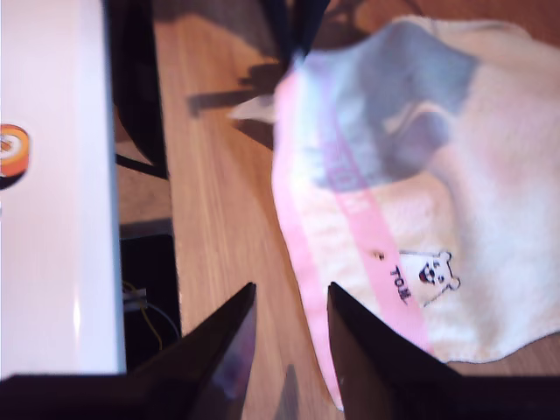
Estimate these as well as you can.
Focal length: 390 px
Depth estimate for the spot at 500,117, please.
~263 millimeters

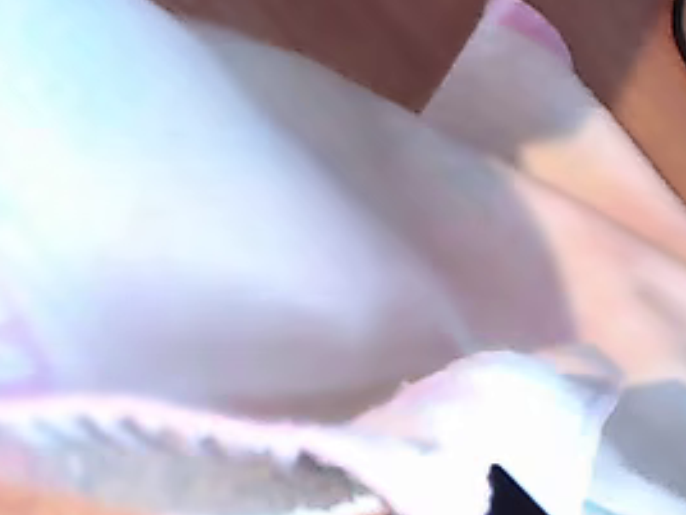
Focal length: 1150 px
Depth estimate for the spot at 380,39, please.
~483 millimeters

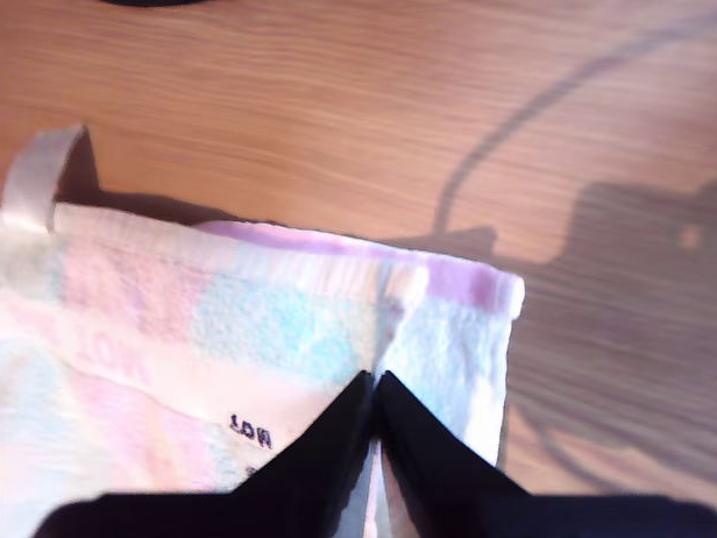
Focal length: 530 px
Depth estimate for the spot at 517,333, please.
~148 millimeters

